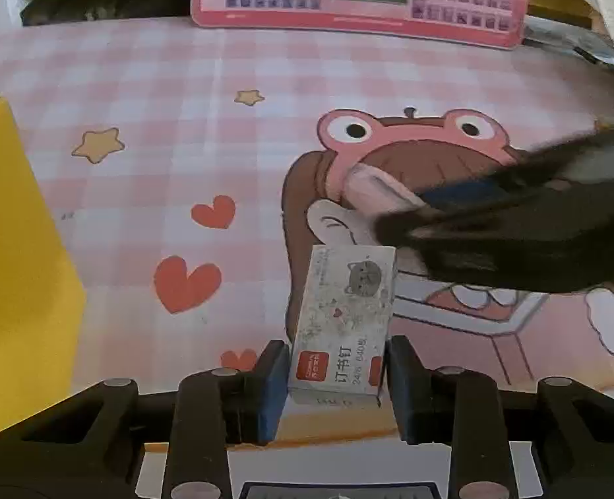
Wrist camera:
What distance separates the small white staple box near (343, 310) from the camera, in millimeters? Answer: around 148 millimeters
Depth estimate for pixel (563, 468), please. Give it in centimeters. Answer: around 6.7 centimeters
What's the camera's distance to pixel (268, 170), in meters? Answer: around 0.292 meters
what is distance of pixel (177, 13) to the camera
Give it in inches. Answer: around 16.5 inches
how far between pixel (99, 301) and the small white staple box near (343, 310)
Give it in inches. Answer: around 5.5 inches
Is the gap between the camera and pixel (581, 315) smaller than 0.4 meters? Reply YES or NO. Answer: YES
